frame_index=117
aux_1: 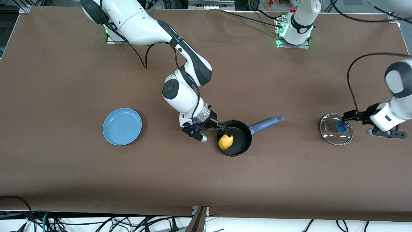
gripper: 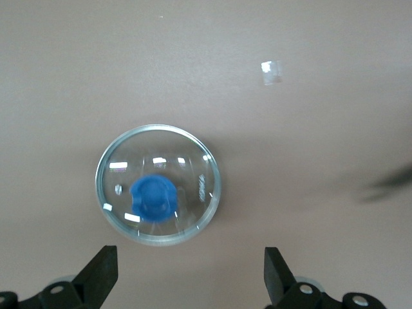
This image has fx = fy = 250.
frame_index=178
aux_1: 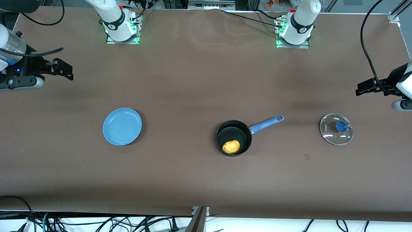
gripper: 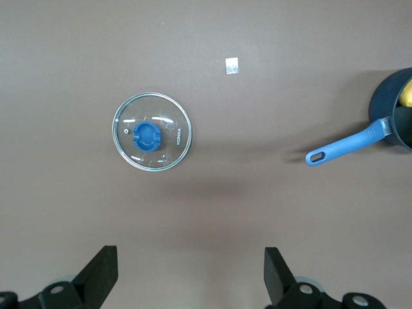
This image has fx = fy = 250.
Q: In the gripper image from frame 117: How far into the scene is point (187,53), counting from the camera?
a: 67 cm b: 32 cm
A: b
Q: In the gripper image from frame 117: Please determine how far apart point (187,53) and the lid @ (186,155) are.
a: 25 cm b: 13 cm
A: b
